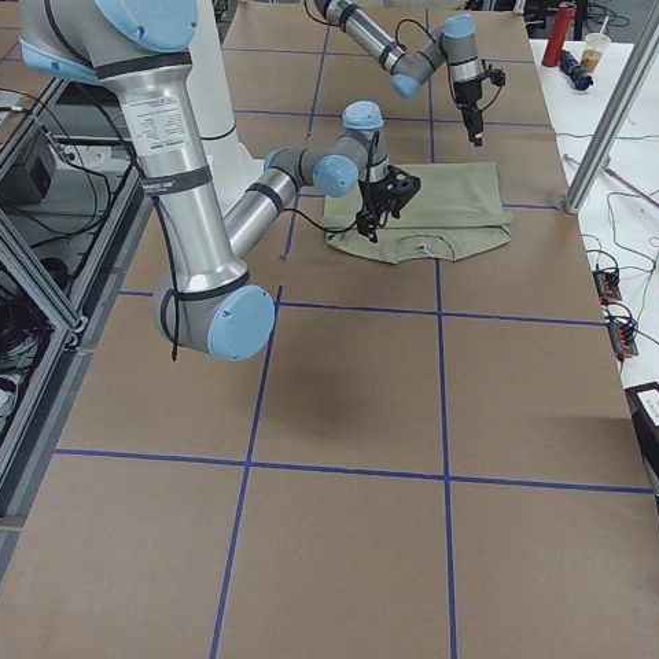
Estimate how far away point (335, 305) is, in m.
1.247
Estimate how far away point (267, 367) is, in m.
1.149
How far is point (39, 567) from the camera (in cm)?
91.1
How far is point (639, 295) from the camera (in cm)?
137.8
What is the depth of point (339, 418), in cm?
107.4
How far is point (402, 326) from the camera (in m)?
1.213
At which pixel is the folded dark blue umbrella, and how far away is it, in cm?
(569, 65), 202.5 cm
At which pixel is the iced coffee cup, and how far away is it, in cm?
(595, 45), 202.3 cm
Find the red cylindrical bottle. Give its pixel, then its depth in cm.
(562, 24), 195.2 cm
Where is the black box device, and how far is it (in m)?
(32, 176), 2.430 m
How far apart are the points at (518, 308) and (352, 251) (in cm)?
44.6
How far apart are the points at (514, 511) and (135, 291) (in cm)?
99.9
